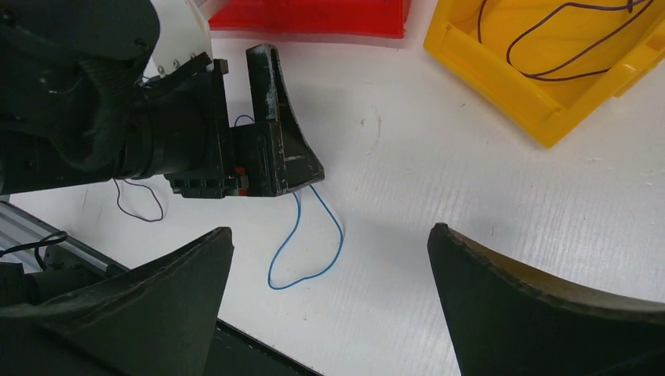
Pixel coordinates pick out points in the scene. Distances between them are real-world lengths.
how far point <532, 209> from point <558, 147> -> ~4.8 centimetres
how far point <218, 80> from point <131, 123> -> ~6.2 centimetres
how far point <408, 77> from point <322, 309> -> ~22.3 centimetres
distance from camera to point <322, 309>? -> ~31.3 centimetres
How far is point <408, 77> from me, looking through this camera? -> ~29.3 centimetres
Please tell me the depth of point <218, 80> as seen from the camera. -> ~22.1 centimetres
